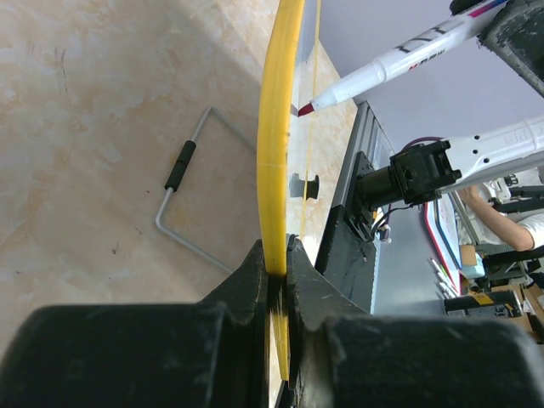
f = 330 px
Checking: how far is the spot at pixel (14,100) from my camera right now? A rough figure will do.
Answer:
Close to 20 centimetres.
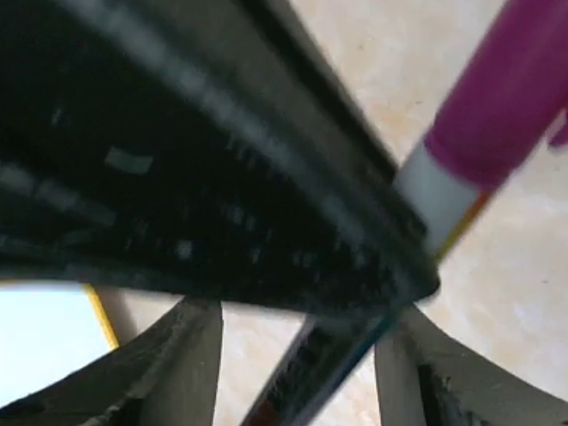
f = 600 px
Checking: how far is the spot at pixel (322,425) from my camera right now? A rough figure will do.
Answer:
Close to 41 centimetres.
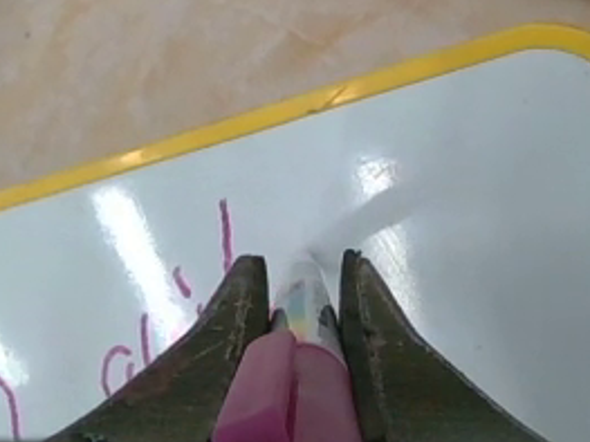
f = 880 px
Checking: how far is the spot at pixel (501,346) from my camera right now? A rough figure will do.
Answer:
Close to 21 centimetres.
